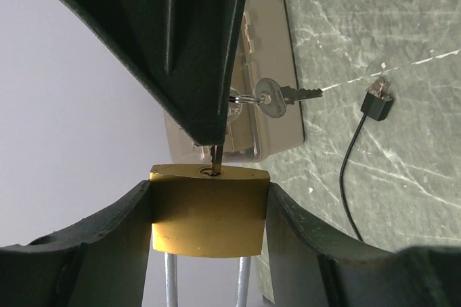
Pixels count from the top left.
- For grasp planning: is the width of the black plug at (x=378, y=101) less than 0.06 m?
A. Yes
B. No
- A
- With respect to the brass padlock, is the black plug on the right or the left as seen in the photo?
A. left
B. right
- B
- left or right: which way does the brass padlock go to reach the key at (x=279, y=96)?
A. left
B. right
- B
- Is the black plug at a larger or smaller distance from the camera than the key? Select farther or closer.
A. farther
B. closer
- A
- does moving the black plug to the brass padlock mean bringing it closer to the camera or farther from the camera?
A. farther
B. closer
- B
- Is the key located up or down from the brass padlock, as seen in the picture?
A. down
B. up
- B
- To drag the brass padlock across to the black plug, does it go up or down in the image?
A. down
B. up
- B
